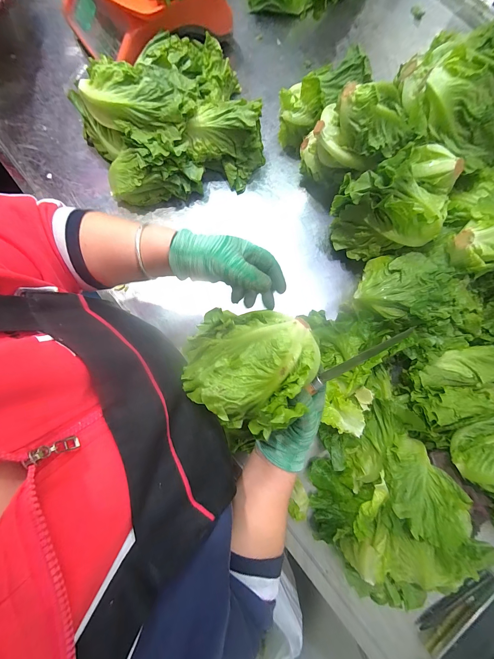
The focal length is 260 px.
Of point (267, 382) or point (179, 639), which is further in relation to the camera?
point (267, 382)

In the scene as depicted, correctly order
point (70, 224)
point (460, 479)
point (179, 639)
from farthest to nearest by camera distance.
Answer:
1. point (460, 479)
2. point (70, 224)
3. point (179, 639)

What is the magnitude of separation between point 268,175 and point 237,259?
1.237ft

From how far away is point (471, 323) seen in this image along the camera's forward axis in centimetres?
40.4

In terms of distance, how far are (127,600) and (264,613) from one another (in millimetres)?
188

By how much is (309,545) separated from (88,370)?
442mm

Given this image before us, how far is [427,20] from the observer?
624mm

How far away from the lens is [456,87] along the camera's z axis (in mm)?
354

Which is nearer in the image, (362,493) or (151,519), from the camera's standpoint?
(151,519)

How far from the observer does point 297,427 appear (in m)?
0.28

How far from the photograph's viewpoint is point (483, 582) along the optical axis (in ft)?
1.35

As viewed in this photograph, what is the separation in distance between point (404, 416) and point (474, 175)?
0.39 m

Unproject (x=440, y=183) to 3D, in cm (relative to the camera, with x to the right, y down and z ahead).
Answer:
(28.8, -21.8, 38.2)

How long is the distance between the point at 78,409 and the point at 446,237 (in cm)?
52.1

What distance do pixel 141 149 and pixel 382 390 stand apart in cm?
59.4

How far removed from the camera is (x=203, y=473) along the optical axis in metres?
0.24

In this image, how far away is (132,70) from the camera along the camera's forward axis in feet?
1.39

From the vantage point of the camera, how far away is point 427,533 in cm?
33.5

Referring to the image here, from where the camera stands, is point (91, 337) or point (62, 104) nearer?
point (91, 337)

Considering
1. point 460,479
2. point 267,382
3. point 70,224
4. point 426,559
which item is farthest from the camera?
point 460,479

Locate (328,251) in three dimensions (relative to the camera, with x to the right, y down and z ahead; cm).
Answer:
(16.2, -15.5, 51.0)

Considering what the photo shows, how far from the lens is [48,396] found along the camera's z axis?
17.5 centimetres

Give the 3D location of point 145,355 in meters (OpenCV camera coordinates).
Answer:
(-0.103, 0.026, 0.261)
